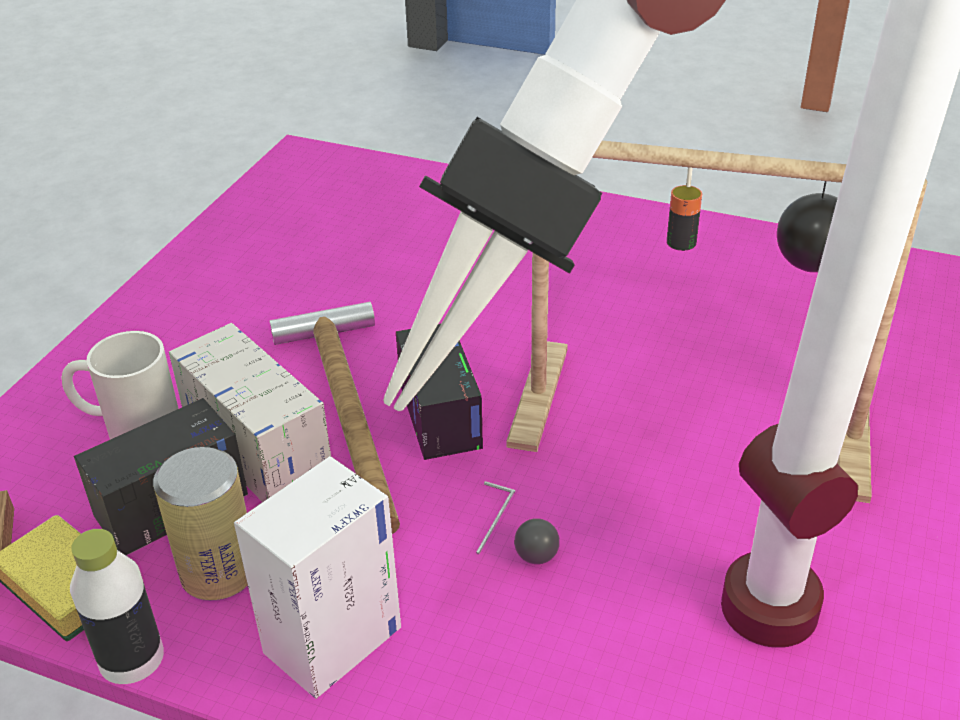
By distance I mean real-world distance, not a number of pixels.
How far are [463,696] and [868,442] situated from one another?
46.4 centimetres

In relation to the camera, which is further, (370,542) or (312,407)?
(312,407)

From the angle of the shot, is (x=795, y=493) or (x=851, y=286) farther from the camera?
(x=795, y=493)

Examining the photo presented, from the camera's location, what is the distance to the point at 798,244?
947 mm

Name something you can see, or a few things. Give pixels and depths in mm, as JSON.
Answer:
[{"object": "mug", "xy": [129, 391], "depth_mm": 1057}]

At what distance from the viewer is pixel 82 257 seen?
115.42 inches

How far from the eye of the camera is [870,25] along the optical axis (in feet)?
12.992

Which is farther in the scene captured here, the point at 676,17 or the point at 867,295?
the point at 867,295

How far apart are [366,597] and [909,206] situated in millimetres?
481

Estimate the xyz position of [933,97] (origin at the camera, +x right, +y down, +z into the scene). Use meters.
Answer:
(0.254, -0.147, 0.642)

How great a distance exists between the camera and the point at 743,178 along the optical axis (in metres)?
3.173

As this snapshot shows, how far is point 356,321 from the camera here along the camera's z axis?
48.82 inches

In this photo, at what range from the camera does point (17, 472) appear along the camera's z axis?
3.583 feet

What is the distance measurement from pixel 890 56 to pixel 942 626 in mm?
505

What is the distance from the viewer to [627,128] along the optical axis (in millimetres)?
3413

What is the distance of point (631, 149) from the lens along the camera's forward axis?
0.958 metres

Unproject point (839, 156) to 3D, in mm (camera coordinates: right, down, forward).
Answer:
(1020, -577, 3257)

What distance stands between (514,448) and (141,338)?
1.223 feet
